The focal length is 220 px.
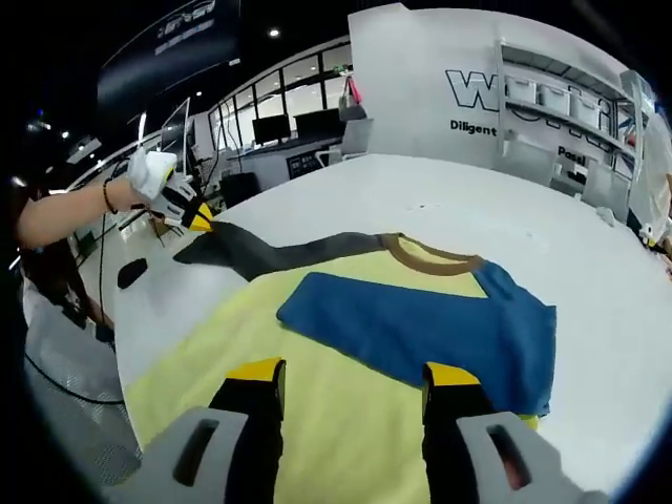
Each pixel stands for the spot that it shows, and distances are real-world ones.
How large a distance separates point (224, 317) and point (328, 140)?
8.076 ft

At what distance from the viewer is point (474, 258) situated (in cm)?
26.8

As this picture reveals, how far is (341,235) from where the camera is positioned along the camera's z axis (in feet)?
1.07

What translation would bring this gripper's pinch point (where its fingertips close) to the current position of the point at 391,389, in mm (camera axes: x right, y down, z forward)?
(22, 44, 26)

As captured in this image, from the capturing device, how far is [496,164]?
1887mm

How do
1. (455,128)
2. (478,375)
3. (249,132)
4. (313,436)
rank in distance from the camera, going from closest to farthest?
(313,436)
(478,375)
(455,128)
(249,132)

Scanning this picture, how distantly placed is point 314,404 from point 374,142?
2903 millimetres

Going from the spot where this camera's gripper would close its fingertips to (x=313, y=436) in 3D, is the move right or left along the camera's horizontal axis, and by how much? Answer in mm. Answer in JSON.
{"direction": "left", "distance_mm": 38}

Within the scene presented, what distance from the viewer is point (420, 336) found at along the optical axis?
7.44 inches

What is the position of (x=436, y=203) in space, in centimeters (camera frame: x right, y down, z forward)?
(18.9, -13.1, 44.5)

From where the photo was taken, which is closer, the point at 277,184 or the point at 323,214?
the point at 323,214

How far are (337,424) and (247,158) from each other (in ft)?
8.69

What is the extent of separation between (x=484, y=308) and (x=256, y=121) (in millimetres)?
3016

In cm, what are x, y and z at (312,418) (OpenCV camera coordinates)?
(-2.8, 11.8, 13.7)

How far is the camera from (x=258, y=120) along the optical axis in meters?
2.21

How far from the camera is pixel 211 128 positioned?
429.0 cm

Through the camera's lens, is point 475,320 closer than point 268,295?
Yes

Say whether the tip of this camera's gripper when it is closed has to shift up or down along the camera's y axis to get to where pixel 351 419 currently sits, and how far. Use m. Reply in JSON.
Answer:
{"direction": "down", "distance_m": 0.061}

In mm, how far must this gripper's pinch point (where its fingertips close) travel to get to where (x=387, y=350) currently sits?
62

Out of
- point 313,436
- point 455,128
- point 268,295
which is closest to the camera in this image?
point 313,436

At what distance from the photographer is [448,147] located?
2102 mm

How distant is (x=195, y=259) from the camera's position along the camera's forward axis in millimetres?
346

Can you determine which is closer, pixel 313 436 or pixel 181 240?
pixel 313 436

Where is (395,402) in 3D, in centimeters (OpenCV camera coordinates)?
(3.5, 10.7, 14.4)

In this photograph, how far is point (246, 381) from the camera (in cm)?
7.9

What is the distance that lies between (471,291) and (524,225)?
0.909 ft

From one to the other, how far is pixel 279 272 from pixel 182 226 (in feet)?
0.66
